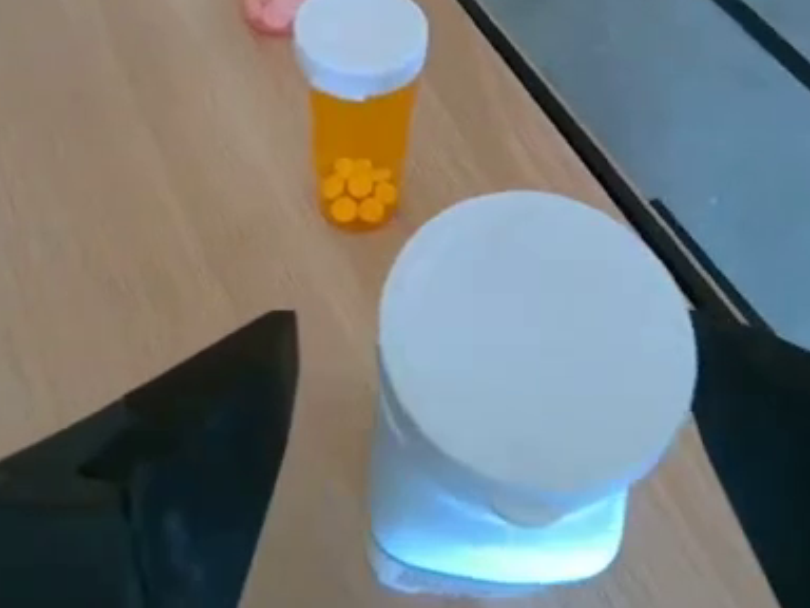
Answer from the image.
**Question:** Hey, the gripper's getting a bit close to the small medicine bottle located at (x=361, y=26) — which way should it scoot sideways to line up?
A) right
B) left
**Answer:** B

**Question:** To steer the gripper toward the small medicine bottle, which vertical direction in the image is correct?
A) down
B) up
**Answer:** B

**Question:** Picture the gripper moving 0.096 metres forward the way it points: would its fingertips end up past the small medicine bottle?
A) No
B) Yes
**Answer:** B

